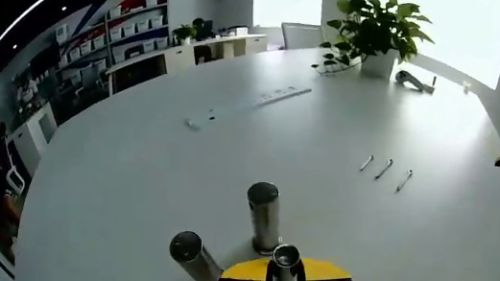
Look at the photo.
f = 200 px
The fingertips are 3.7 centimetres off the tabletop.
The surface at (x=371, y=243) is 0.0 centimetres above the tabletop.
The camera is 15.7 centimetres above the tabletop.
